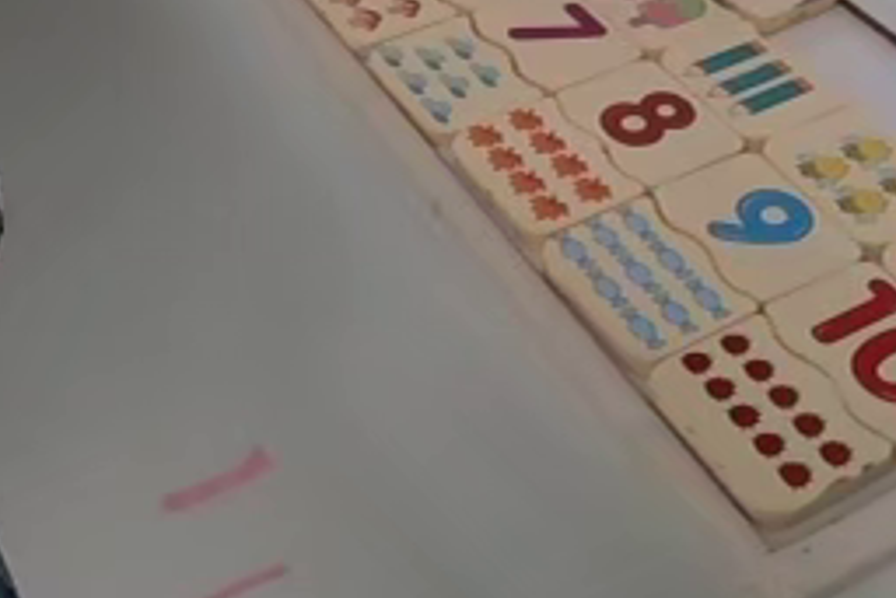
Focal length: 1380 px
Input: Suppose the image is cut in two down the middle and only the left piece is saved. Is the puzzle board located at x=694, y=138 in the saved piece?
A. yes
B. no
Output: B
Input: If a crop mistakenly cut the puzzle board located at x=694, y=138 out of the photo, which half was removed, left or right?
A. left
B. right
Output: B
